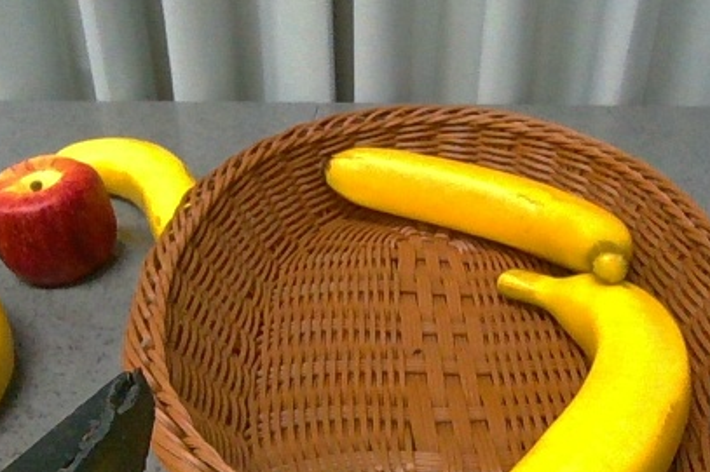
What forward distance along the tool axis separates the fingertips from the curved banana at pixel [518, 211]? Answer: Around 251 mm forward.
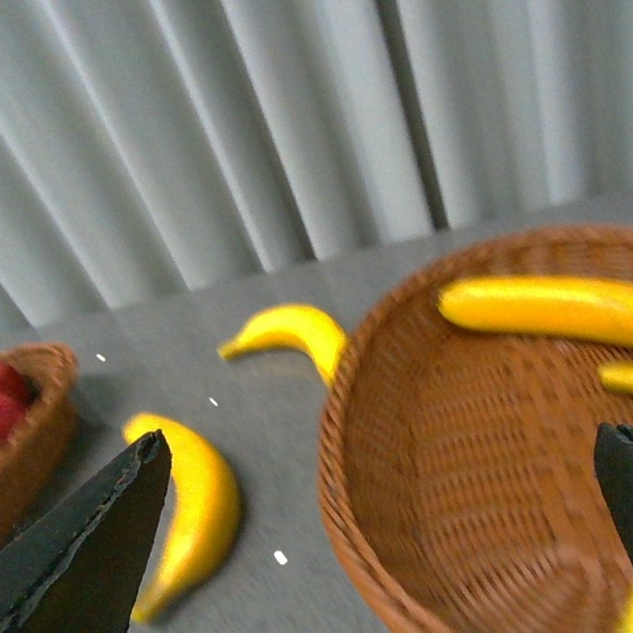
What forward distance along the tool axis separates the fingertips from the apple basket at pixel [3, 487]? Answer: Around 180 mm forward.
